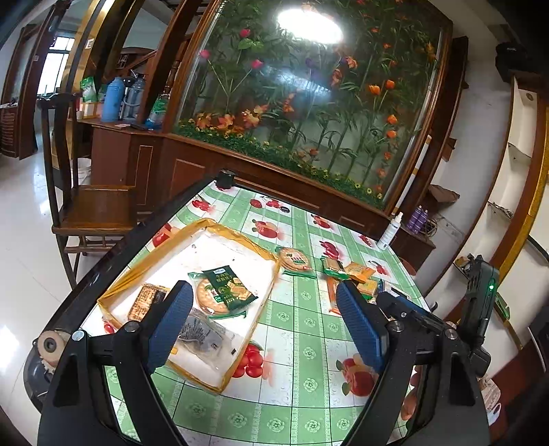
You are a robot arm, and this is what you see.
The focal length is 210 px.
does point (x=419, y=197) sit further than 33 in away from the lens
Yep

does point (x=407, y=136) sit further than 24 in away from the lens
Yep

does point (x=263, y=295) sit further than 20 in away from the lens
Nope

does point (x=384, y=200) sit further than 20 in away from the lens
Yep

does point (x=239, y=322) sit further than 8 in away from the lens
Yep

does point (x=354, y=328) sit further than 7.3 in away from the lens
Nope

